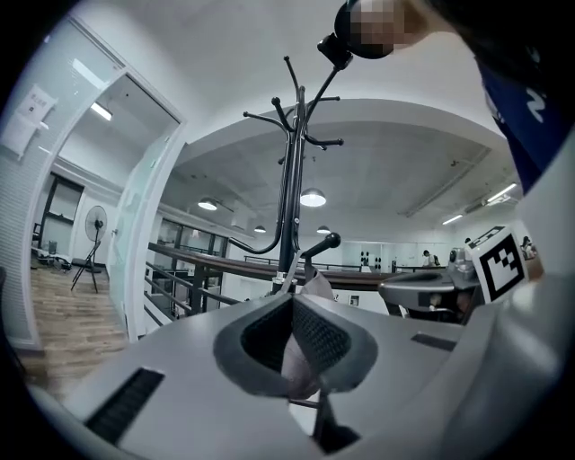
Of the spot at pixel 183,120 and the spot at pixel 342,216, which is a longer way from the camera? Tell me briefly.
The spot at pixel 342,216 lies farther out.
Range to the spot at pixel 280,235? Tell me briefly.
0.29 m, roughly.
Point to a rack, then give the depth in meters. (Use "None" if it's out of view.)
290,198, 0.30 m
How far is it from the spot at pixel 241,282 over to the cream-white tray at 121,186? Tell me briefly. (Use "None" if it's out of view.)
None
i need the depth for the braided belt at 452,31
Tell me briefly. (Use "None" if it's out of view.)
None
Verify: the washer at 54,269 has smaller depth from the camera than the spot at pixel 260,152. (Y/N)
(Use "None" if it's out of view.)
None
